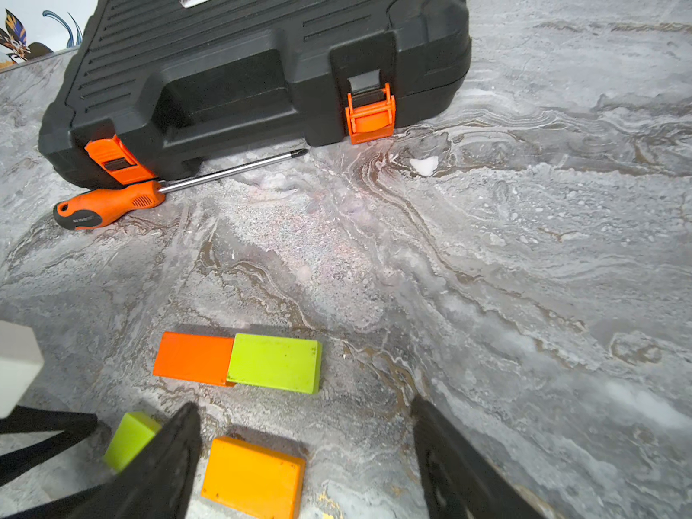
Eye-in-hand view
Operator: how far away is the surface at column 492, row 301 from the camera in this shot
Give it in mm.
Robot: 199mm, roughly.
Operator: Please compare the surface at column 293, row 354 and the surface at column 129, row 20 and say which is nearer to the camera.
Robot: The surface at column 293, row 354 is closer.
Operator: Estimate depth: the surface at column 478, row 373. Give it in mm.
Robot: Maybe 184mm.
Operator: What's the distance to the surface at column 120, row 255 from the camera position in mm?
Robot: Around 254mm.
